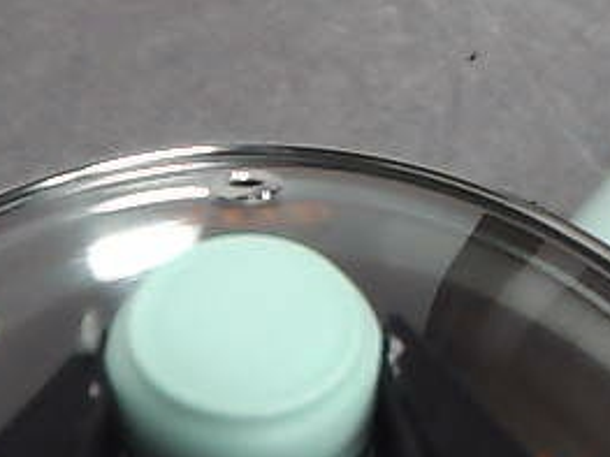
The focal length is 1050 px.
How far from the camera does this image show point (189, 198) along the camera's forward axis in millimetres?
196

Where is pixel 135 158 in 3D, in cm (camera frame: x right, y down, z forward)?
(-3.1, -1.3, 19.3)

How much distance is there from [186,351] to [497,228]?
92 millimetres

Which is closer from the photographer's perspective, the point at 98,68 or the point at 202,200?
the point at 202,200

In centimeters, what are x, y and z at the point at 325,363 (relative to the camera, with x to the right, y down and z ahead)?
(0.2, 1.4, 11.2)

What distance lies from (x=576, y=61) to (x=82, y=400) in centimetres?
38.4

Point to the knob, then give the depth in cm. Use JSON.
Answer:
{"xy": [247, 351], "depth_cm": 11.3}

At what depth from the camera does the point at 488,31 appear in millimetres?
466

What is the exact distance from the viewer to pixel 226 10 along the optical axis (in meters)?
0.481

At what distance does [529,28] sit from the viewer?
0.466 meters

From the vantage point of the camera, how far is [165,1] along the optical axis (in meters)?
0.487

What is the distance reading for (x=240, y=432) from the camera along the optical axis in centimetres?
10.7

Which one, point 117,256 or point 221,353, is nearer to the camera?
point 221,353

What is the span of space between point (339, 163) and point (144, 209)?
0.037 metres

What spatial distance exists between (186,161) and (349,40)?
27.8 centimetres

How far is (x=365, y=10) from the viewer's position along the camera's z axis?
47.9 centimetres

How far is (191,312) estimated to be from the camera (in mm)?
116

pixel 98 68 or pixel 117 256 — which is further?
pixel 98 68
